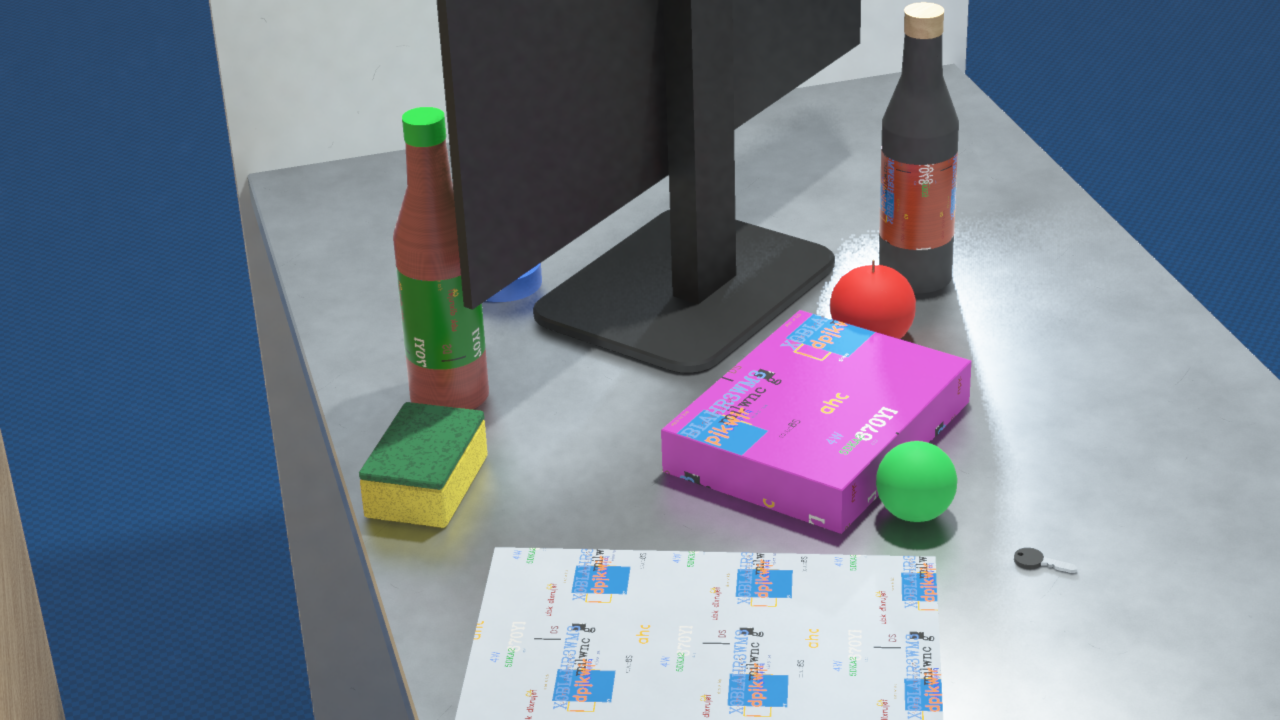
Query: What's the as-the-crow-flies distance from the sponge at 423,464 to the monitor at 611,132? (in m) No need to be exact. Just the number.
Result: 0.3
Query: Under 0.7 m from the camera, the monitor at 611,132? (yes/no)
Result: no
Query: the depth at the sponge at 423,464? (in m) No need to be exact. Just the number.
Result: 1.5
Query: What's the distance to the bottle at 435,276 from the camera position? (in m) No need to be exact. Just the number.
Result: 1.6
Query: How long would a straight line from pixel 1019,134 to the ball at 916,481 be? (in m) No need to be exact. Just the number.
Result: 0.6
Query: Find the distance between the ball at 916,481 and the camera. (in m) No need to be exact. Just the number.
Result: 1.5
